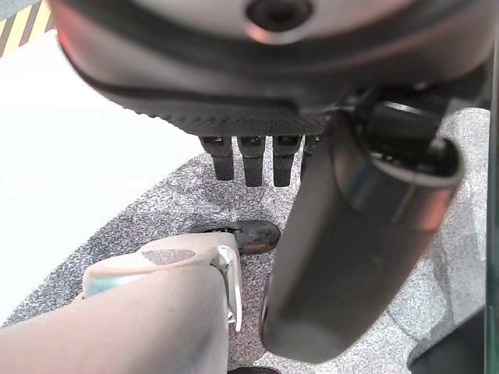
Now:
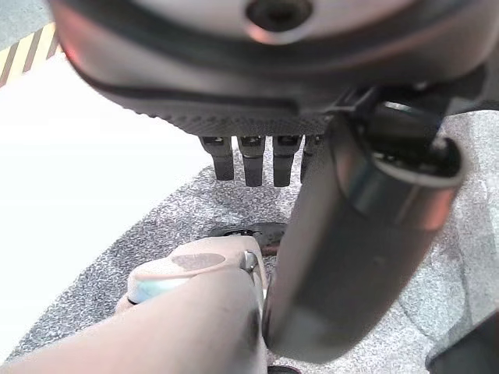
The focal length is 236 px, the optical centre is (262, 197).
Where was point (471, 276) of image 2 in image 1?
[453, 276]
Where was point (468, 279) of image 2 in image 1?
[450, 278]
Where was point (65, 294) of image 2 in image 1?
[36, 293]
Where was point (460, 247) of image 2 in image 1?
[443, 246]
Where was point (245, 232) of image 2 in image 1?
[225, 230]
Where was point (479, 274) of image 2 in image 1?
[462, 274]
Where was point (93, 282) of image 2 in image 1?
[65, 281]
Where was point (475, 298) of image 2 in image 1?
[457, 298]
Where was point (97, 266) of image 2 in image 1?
[69, 265]
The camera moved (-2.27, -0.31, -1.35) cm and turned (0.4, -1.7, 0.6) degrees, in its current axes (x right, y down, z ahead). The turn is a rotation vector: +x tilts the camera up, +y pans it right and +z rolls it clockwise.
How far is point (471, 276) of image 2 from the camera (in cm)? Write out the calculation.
Same point in image 1: (453, 276)
Lens distortion: small
With the camera's turn undone = (453, 276) rotated by (-0.4, 1.7, -0.6) degrees = (466, 278)
Shift in x = 466 − 471 = -5 px, too small to triangulate
Depth ≈ 56.1 cm
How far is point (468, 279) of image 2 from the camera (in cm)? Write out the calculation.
Same point in image 1: (450, 278)
Lens distortion: small
With the camera's turn undone = (450, 278) rotated by (-0.4, 1.7, -0.6) degrees = (463, 280)
Shift in x = 463 − 468 = -5 px, too small to triangulate
Depth ≈ 55.9 cm
